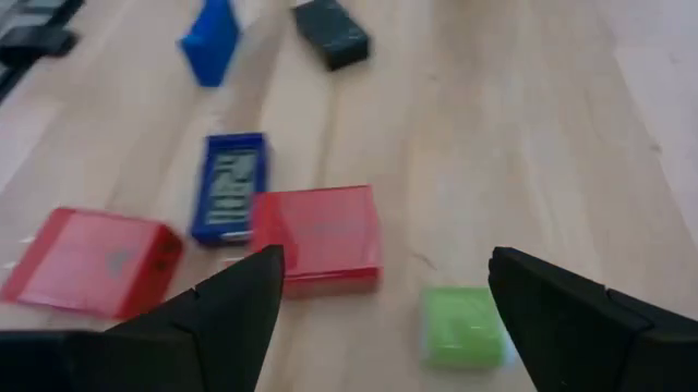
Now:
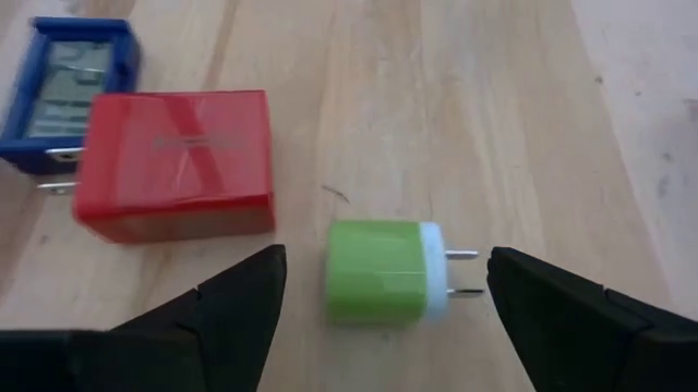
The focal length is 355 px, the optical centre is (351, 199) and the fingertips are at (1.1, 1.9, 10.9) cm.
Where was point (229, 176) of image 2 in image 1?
[348, 253]
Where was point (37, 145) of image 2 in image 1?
[214, 230]
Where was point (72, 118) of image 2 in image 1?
[233, 208]
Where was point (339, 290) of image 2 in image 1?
[437, 341]
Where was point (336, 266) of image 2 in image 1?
[433, 323]
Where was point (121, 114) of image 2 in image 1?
[273, 210]
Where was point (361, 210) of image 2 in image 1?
[446, 276]
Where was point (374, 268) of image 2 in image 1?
[462, 324]
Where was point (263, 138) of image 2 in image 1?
[373, 224]
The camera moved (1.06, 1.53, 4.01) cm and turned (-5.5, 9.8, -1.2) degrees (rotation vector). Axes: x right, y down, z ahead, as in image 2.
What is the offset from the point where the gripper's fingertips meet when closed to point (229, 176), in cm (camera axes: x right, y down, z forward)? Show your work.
In image 1: (348, 253)
Lens distortion: small
Without the rotation = (348, 253) rotated by (5.5, -9.8, 1.2) degrees = (286, 218)
Parallax in x = 286 - 229 = 57 px
Pixels from centre = 286 - 351 = -65 px
Depth = (focal length * move right - pixels from centre * move ahead) / parallax = (355 * 1.06 - (-65) * 4.01) / 57 = (376.3 - (-260.65)) / 57 = 636.95 / 57 = 11.2 cm
Right of the camera = (x - centre x) * depth / focal length = (229 - 351) * 11.2 / 355 = -3.8 cm
Down from the camera = (y - centre y) * depth / focal length = (176 - 199) * 11.2 / 355 = -0.7 cm
From the fingertips = (right, down, depth) - fingertips = (-3.8, -0.7, 11.2) - (1.1, 1.9, 10.9) = (-4.9, -2.6, 0.3) cm
Would the fingertips close on that exact spot? no
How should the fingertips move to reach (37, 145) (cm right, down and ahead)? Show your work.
In image 1: (214, 230)
Lens distortion: small
Without the rotation = (214, 230) rotated by (5.5, -9.8, 1.2) degrees = (139, 193)
Parallax in x = 139 - 37 = 102 px
Pixels from centre = 139 - 351 = -212 px
Depth = (focal length * move right - pixels from centre * move ahead) / parallax = (355 * 1.06 - (-212) * 4.01) / 102 = (376.3 - (-850.12)) / 102 = 1226.42 / 102 = 12.0 cm
Right of the camera ~ -10.8 cm
Down from the camera ~ -1.9 cm
From the fingertips = (right, down, depth) - fingertips = (-10.8, -1.9, 12.0) - (1.1, 1.9, 10.9) = (-11.9, -3.8, 1.1) cm
Would the fingertips close on that exact spot? no
